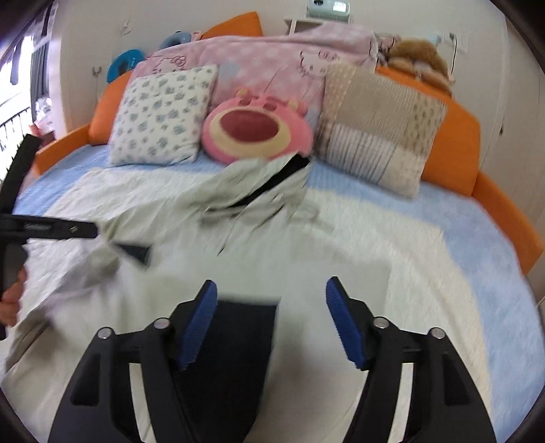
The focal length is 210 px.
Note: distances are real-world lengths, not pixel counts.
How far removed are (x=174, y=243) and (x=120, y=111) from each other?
673mm

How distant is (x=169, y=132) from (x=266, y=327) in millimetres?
634

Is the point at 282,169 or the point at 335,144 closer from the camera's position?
the point at 282,169

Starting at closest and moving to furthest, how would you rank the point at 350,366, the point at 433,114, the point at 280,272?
1. the point at 350,366
2. the point at 280,272
3. the point at 433,114

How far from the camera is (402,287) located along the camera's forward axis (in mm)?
277

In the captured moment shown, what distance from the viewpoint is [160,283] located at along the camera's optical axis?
0.245 metres

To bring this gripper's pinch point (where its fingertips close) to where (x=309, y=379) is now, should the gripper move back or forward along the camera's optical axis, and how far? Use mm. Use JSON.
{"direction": "forward", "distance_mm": 30}

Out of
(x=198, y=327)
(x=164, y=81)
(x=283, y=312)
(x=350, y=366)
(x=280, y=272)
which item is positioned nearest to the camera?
(x=198, y=327)

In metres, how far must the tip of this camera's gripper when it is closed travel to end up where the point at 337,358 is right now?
0.118

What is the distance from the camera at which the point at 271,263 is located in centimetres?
28.5

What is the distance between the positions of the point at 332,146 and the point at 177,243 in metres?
0.520

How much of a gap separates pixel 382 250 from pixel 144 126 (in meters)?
0.767

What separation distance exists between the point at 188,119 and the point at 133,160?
0.245 m

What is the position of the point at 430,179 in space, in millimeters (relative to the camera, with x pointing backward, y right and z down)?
(-623, 613, -184)

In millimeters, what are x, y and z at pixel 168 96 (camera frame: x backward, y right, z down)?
(-545, -354, -444)

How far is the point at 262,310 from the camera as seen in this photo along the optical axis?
22.6 centimetres

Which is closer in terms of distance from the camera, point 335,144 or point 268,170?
point 268,170

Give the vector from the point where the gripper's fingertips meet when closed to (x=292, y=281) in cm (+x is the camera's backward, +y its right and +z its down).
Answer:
(-13.5, 2.5, 3.4)

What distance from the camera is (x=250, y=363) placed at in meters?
0.175

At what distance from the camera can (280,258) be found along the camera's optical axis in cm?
29.4

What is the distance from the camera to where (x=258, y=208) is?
14.34 inches

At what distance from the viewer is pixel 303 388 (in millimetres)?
153

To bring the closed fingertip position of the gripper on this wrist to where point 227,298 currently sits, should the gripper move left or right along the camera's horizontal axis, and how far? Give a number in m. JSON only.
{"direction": "left", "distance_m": 0.056}

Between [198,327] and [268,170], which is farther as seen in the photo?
[268,170]

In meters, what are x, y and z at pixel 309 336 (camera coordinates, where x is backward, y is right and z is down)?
(-0.198, 0.039, 0.116)

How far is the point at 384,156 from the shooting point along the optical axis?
510 mm

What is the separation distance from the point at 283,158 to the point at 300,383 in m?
0.453
